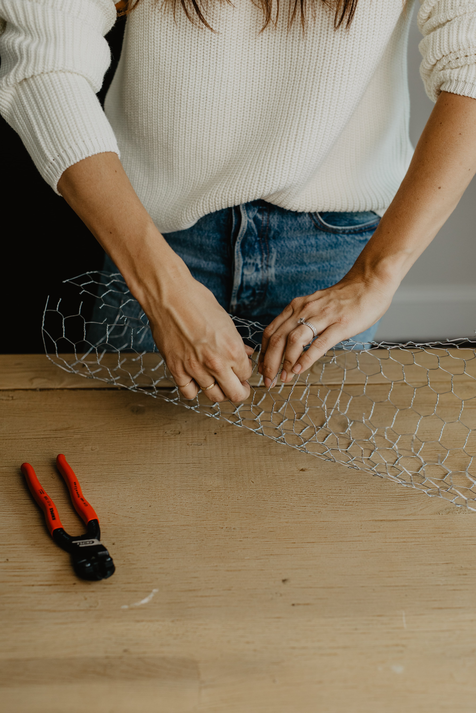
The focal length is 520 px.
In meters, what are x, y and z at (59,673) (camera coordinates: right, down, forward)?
(-0.13, 0.23, 0.37)

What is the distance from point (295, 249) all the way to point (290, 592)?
1.43ft

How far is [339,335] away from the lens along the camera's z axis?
0.56 m

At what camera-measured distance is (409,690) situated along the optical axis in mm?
366

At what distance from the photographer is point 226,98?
62cm

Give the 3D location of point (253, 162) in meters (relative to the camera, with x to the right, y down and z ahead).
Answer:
(0.02, -0.23, 0.62)

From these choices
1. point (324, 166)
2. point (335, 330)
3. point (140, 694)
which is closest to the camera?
point (140, 694)

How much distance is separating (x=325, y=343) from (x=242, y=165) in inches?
9.7

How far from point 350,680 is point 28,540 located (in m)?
0.29

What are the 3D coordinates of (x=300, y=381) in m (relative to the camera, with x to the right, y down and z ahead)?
(0.08, 0.03, 0.66)

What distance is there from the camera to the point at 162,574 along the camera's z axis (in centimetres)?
43

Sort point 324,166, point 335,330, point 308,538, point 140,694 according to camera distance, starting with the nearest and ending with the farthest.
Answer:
point 140,694
point 308,538
point 335,330
point 324,166

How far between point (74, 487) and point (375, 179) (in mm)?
540

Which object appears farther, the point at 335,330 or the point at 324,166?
the point at 324,166

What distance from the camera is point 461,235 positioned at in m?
1.46

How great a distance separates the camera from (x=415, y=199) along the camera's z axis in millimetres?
568

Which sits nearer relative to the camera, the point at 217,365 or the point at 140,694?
the point at 140,694

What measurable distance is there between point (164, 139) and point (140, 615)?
54cm

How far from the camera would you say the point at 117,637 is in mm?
388

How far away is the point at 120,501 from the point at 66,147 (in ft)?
1.19

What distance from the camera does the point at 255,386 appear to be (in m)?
0.66

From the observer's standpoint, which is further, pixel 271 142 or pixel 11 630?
pixel 271 142

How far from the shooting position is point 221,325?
55 cm
